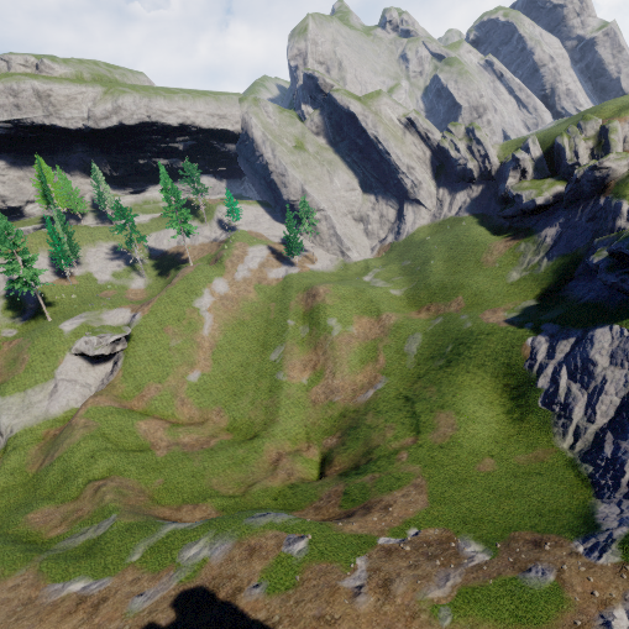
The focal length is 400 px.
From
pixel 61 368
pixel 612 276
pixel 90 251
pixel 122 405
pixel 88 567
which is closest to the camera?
pixel 88 567

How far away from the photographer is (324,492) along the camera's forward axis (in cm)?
3376

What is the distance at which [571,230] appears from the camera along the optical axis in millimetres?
51745

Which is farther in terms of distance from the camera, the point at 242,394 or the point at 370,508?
the point at 242,394

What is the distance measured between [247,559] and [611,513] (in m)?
21.6

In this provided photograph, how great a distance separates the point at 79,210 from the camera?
263ft

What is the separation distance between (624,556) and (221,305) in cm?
5632

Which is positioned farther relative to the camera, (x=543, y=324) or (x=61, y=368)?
(x=61, y=368)

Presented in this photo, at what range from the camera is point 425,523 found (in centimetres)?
2533

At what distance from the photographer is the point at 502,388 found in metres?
38.5

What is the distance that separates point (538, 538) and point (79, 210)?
88.6m

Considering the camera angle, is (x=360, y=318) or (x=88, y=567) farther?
(x=360, y=318)

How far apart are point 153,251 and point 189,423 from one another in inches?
1670

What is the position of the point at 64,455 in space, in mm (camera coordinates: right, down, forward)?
(-24922, 14265, 39956)

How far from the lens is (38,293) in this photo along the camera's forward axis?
60.3 metres

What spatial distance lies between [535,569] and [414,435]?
18161 millimetres

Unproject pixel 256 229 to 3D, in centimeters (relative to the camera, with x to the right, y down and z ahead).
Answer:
(-1127, -1651, 8036)

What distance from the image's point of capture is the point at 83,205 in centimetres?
8336

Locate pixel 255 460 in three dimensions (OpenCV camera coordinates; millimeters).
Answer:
(-6175, 15465, 40923)

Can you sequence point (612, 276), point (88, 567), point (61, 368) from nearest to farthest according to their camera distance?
point (88, 567) < point (612, 276) < point (61, 368)

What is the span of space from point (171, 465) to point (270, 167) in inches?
2430

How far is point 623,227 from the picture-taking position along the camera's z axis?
43573 millimetres

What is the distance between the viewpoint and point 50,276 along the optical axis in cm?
6904
